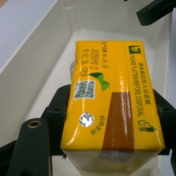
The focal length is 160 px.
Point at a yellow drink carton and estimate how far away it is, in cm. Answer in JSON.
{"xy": [112, 110], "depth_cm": 7.4}
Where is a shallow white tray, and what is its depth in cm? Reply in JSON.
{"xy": [6, 84], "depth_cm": 20.2}
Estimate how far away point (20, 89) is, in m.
0.225
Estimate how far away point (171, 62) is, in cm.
28.0
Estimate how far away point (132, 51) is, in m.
0.093
